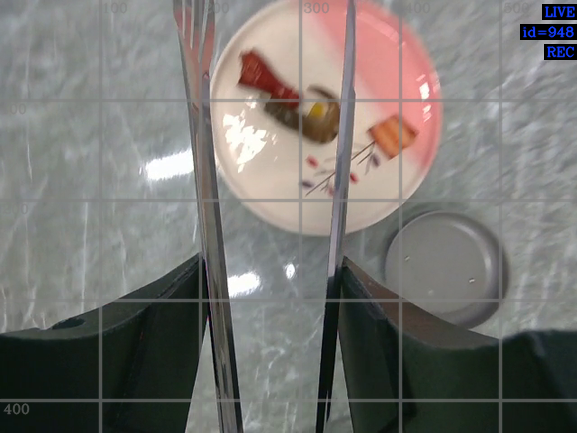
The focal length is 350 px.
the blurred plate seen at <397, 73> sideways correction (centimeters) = 10.2 to the right
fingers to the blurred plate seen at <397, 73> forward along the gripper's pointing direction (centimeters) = 22.2
